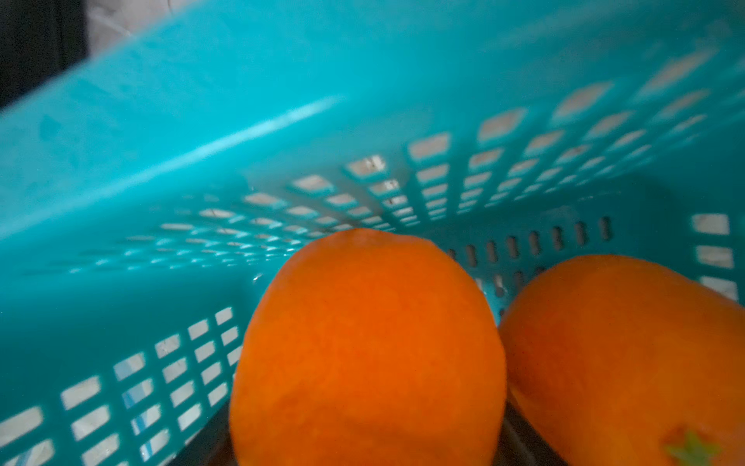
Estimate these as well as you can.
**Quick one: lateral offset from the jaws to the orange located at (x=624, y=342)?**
Right 7.2 cm.

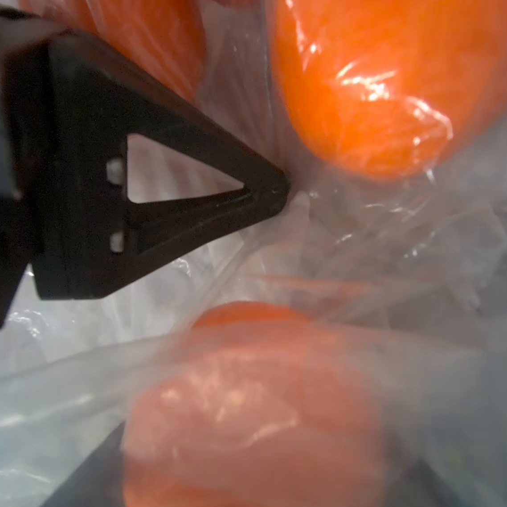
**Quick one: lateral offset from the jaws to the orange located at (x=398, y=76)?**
Right 2.9 cm.

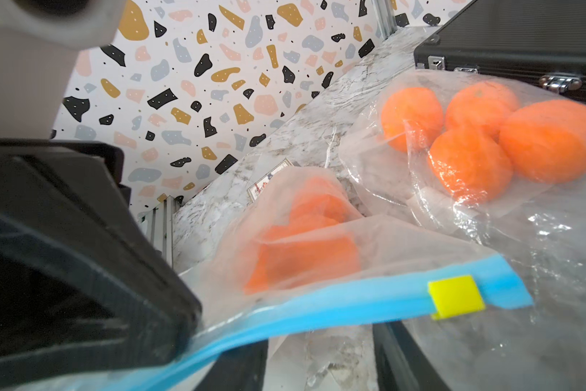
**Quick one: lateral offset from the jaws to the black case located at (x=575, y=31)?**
Right 27.0 cm.

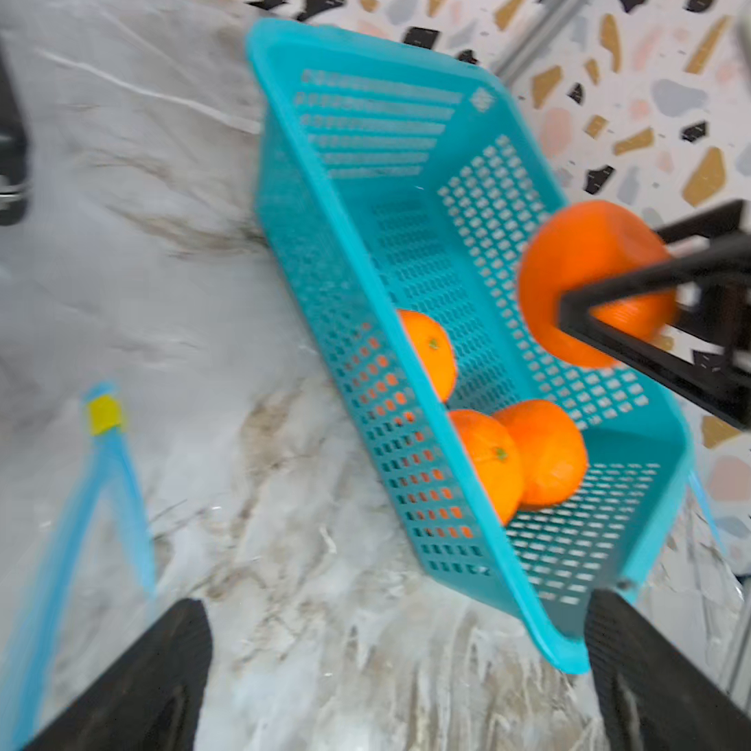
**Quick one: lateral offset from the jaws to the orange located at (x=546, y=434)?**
Right 10.0 cm.

